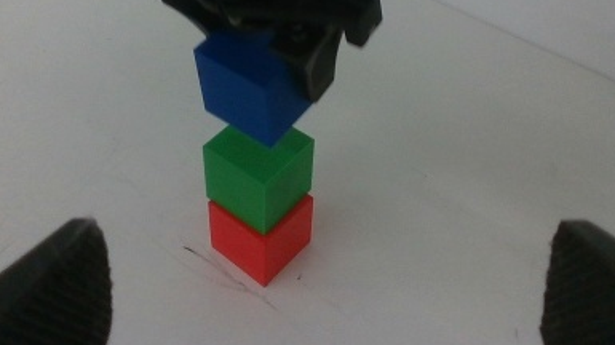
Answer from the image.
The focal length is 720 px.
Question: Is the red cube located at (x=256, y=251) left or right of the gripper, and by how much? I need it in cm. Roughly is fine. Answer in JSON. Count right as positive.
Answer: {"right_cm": -3}

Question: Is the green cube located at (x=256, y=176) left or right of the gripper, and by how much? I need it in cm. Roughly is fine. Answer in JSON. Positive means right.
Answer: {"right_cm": -3}

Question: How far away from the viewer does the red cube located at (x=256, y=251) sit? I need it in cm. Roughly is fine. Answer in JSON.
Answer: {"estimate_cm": 47}

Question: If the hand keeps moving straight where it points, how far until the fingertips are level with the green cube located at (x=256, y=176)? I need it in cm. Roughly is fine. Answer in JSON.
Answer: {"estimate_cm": 28}

